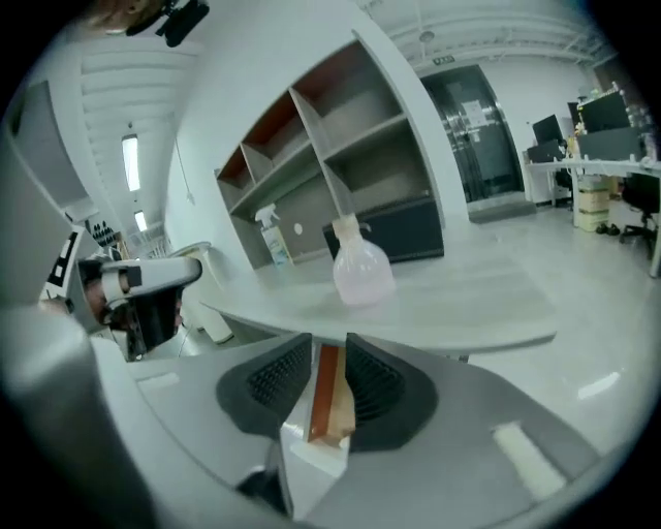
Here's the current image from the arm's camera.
- From the camera, how far is the point at <359, 122>? Use a full sentence.
- The point at <359, 122> sits 39.4 centimeters from the camera.
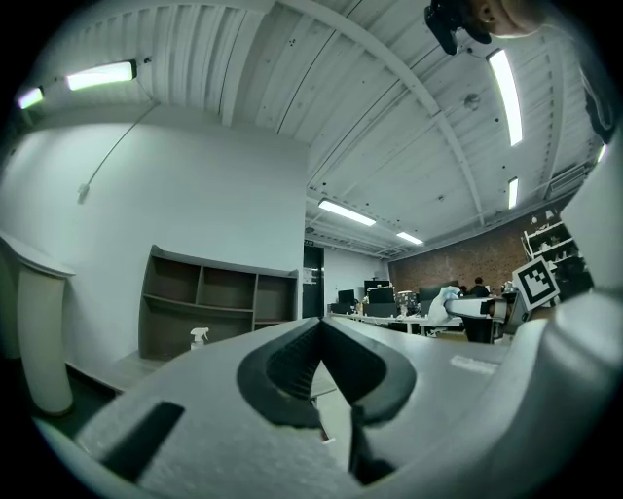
- From the camera, how far is the point at <273, 243>? Use a full sentence.
- The point at <273, 243> sits 101.5 centimeters from the camera.
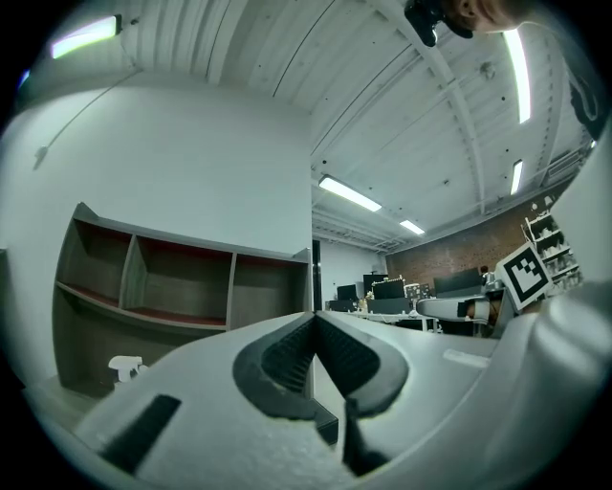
- From the camera, how far is the point at <409, 203>? Use a full sentence.
- The point at <409, 203> sits 259.6 centimeters from the camera.
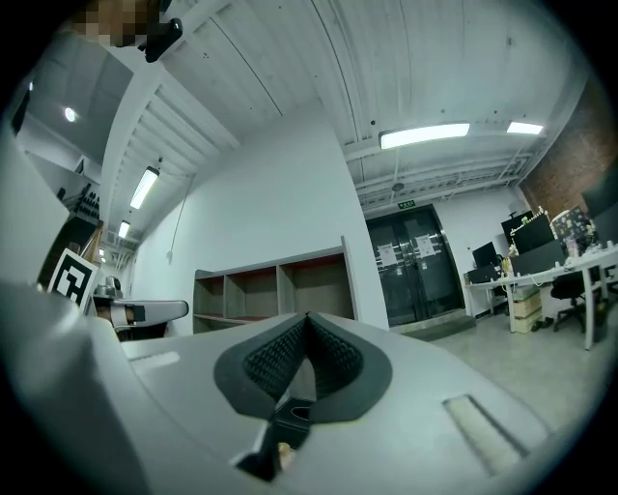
- From the camera, how far is the point at <319, 218>? Use a full sentence.
- The point at <319, 218> sits 66.4 centimeters from the camera.
